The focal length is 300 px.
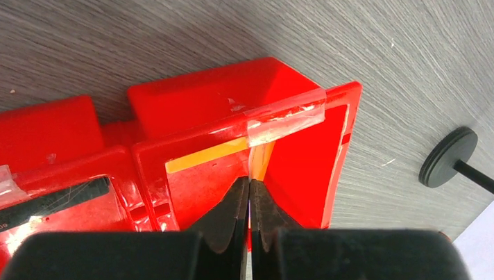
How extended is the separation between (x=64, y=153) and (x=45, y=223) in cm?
9.6

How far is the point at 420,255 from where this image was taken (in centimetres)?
3.2

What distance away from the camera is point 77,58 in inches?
6.33

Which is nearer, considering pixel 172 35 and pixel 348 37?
pixel 172 35

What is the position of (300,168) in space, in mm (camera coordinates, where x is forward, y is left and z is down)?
(225, -40, 21)

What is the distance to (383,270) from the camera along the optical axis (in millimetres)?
31

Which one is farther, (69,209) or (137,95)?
(69,209)

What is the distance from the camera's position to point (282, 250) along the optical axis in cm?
3.4

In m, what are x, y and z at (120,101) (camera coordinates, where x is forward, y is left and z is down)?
(0.184, 0.077, -0.023)

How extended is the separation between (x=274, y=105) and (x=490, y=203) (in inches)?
38.89

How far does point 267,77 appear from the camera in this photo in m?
0.18

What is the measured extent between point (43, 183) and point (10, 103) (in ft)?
0.27

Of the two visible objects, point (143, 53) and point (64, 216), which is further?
point (64, 216)

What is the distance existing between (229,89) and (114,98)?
70 millimetres

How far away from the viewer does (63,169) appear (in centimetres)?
10.7

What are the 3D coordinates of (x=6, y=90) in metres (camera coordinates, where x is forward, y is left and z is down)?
(0.154, 0.122, -0.025)

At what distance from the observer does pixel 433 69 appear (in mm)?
322

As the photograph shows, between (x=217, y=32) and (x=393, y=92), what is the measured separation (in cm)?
21.3

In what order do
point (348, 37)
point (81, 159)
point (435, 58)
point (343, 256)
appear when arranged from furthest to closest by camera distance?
point (435, 58) → point (348, 37) → point (81, 159) → point (343, 256)

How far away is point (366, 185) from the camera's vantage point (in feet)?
1.30

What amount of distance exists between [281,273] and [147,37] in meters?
0.17

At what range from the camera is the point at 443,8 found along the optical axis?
275 mm

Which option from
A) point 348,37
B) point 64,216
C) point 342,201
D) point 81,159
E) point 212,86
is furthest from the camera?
point 342,201
